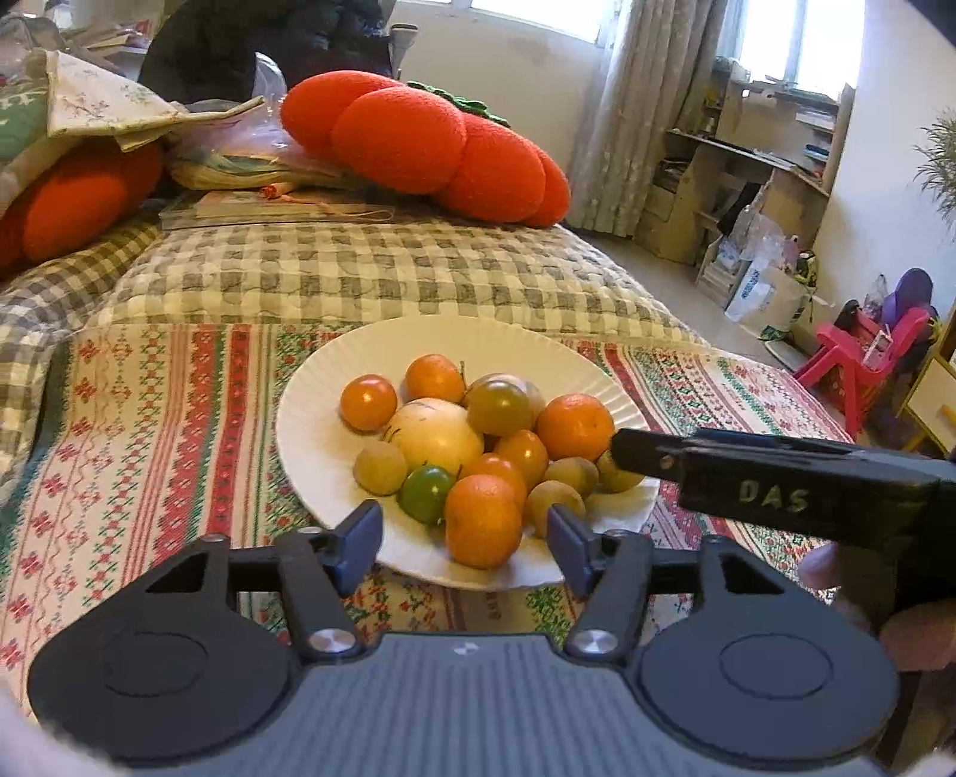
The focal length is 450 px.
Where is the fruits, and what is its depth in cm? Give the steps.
Pixel: (472, 455)
Edges: (403, 405), (461, 467)
Apparent span = √((461 − 403)² + (467 − 405)²) = 85 px
Real span ≈ 4.5 cm
Depth = focal length × real span ÷ apparent span = 450 × 4.5 ÷ 85 = 23.8 cm
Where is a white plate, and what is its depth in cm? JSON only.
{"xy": [311, 431], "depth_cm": 22.9}
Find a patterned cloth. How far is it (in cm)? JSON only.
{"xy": [150, 419], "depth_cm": 25.2}
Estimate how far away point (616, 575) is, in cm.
8.5
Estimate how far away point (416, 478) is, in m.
0.213
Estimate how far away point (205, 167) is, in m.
0.415
